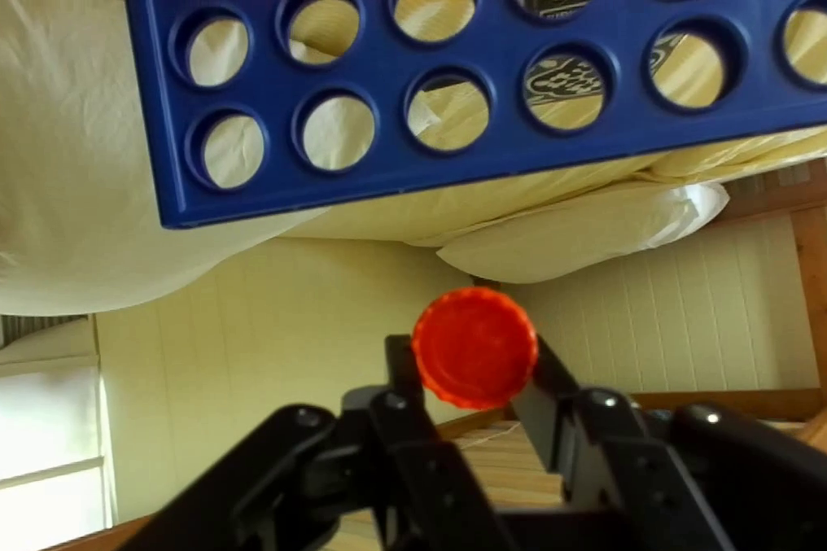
In reality, the orange-red chip is 3.1 cm wide.
